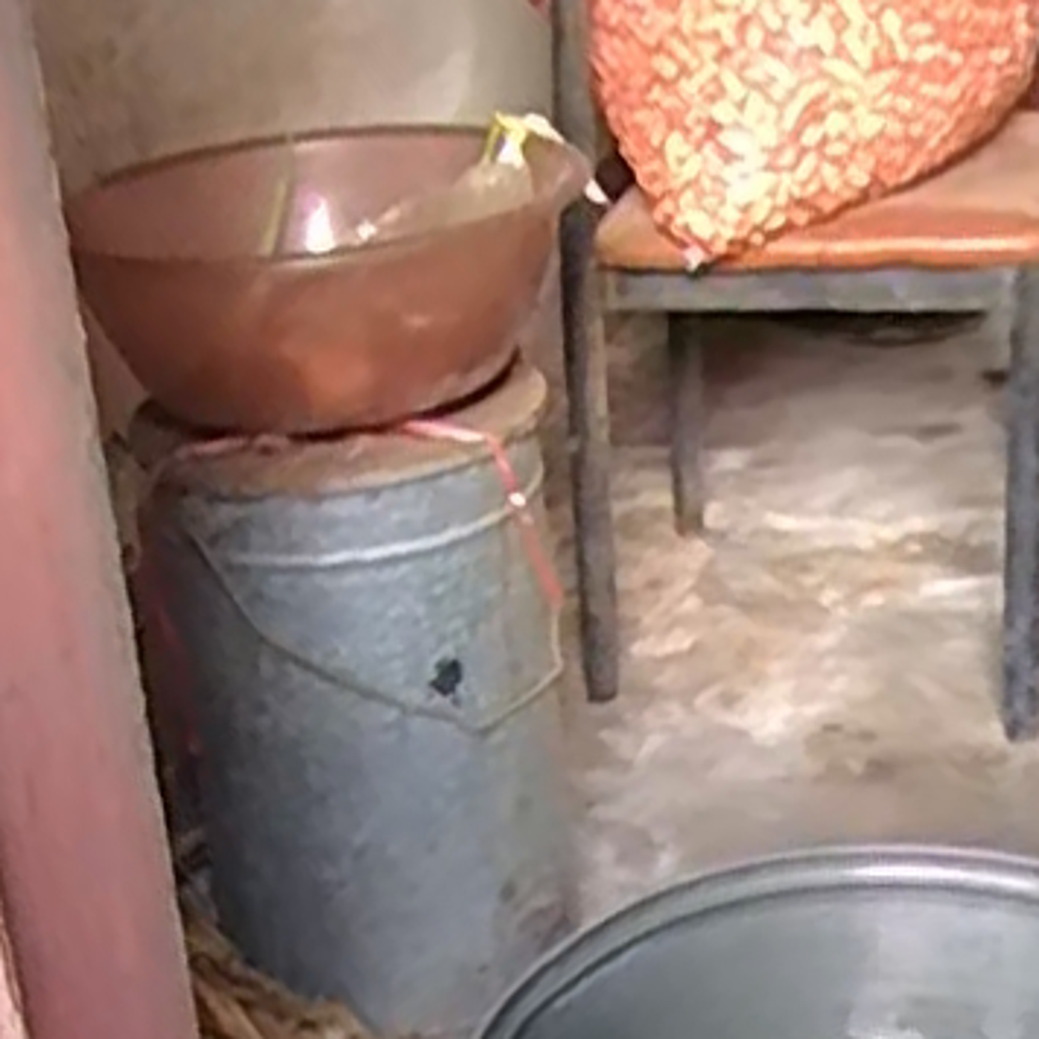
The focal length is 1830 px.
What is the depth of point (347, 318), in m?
1.048
